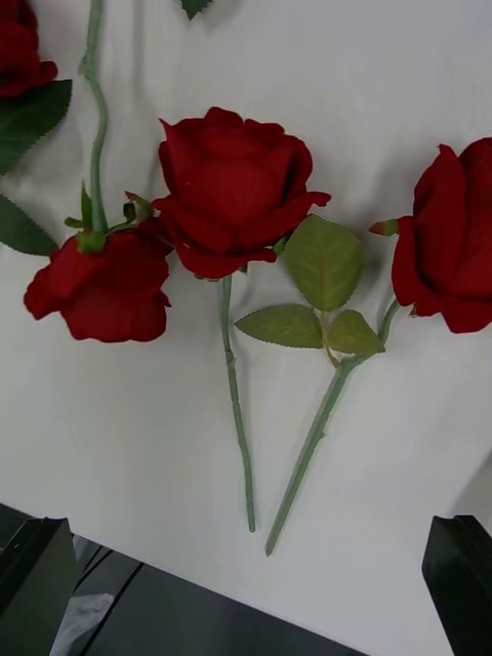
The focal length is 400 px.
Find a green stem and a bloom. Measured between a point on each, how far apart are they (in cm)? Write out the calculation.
Green stem: pixel (349, 365), depth ≈ 26.3 cm
Bloom: pixel (230, 192), depth ≈ 18.1 cm
Gap in the image plane ≈ 11.4 cm
Depth gap = 26.3 - 18.1 = 8.2 cm
Total distance = √(gap in the image plane² + depth gap²) = √(11.4² + 8.2²) = 14.0 cm
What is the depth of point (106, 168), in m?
0.25
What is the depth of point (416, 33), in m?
0.19
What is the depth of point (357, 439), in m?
0.28
